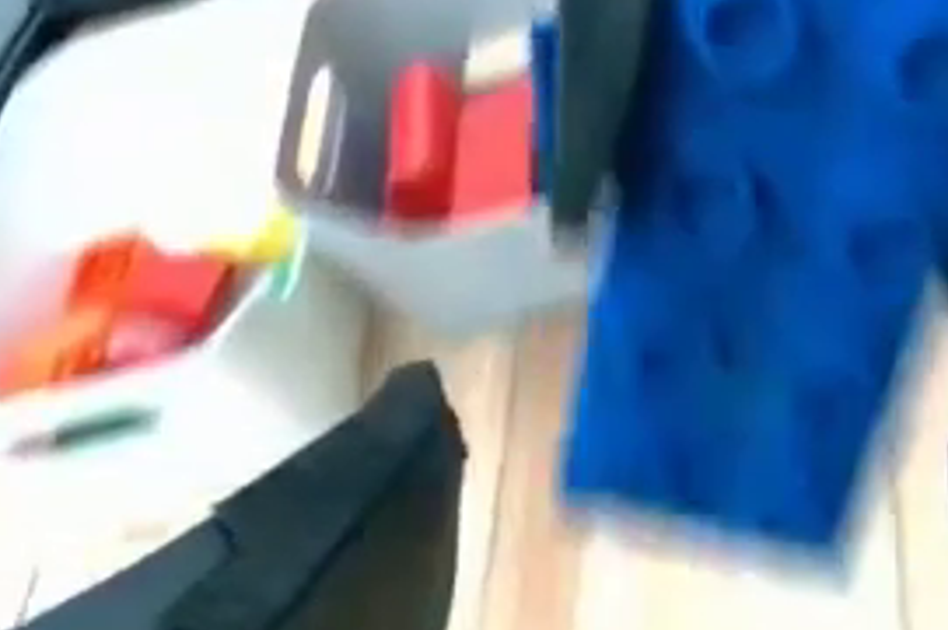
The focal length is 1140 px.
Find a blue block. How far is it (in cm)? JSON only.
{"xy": [841, 57], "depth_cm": 9.1}
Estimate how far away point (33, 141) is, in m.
0.470
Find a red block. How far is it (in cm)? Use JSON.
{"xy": [498, 113], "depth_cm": 40.8}
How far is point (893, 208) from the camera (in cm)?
9.2
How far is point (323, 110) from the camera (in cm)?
42.8
